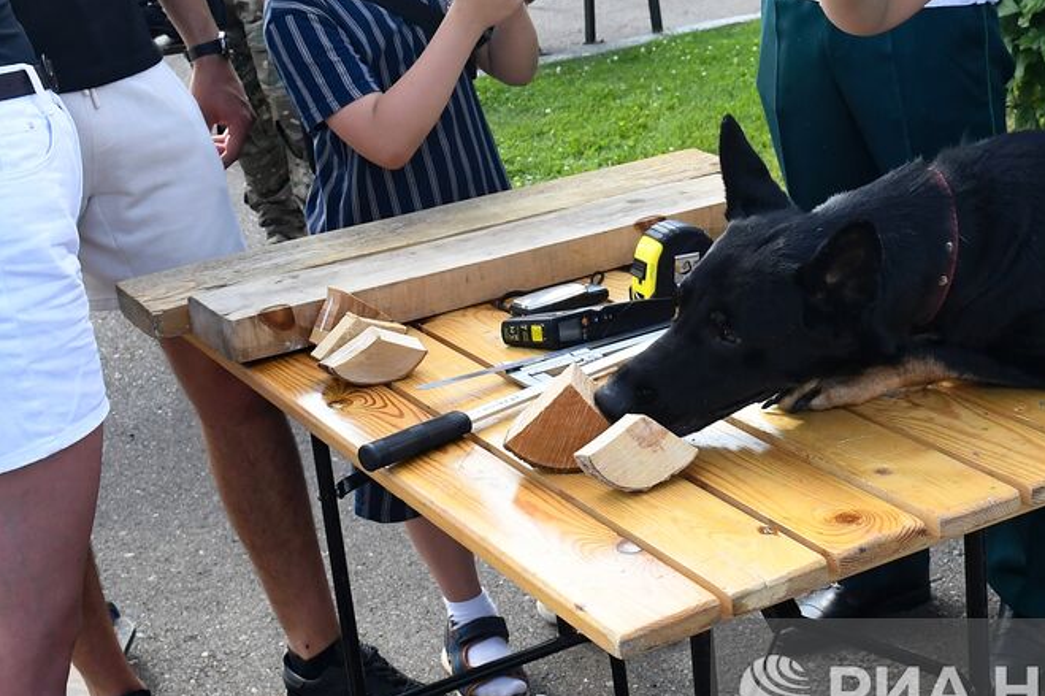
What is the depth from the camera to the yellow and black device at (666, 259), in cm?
291.4
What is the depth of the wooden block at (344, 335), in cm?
277.0
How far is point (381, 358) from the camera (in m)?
2.711
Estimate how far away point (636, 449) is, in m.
2.297
